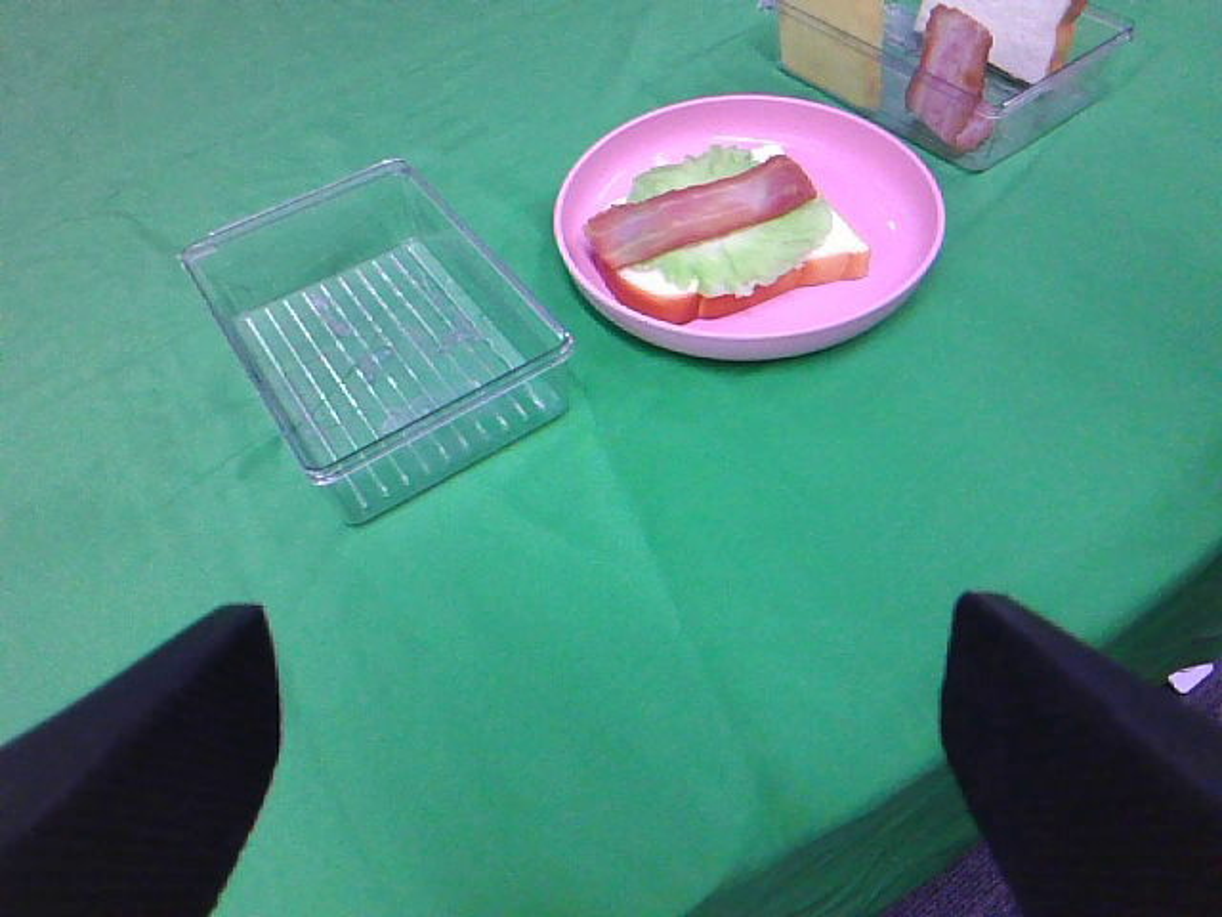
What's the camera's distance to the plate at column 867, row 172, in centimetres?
55.5 cm from the camera.

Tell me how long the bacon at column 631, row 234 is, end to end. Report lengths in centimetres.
Maybe 12.5 cm.

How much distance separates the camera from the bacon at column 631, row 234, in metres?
Around 0.513 m.

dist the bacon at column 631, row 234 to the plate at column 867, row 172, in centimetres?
Looks like 15.2 cm.

